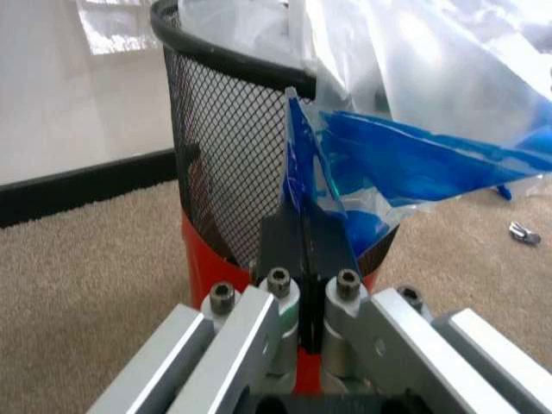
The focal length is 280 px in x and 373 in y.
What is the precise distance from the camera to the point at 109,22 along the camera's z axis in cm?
35.0

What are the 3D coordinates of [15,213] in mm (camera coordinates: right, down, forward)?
(-371, 5, 395)

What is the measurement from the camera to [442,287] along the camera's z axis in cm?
44.8

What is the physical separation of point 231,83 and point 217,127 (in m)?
0.024

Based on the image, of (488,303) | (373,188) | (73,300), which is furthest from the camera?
(488,303)

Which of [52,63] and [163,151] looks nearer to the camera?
[52,63]

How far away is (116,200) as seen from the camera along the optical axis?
18.50 inches

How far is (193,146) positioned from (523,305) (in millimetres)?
549

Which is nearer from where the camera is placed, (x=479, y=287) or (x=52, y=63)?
(x=52, y=63)

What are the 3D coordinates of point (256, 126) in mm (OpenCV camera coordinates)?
(-9, -31, 141)

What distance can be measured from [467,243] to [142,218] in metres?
0.598

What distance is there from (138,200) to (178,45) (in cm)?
38.7

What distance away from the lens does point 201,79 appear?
14.6 cm

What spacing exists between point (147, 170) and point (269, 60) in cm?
43.2

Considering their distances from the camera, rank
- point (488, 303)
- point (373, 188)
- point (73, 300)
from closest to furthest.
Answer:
point (373, 188), point (73, 300), point (488, 303)

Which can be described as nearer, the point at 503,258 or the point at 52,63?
the point at 52,63

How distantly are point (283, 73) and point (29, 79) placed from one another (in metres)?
0.408

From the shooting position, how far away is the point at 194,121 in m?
0.164

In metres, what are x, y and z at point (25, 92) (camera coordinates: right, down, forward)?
(-0.325, -0.114, 0.361)

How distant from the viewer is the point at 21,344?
0.974 feet

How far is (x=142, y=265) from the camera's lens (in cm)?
39.5

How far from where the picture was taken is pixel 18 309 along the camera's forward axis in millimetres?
321

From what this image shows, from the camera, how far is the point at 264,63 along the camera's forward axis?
0.413ft
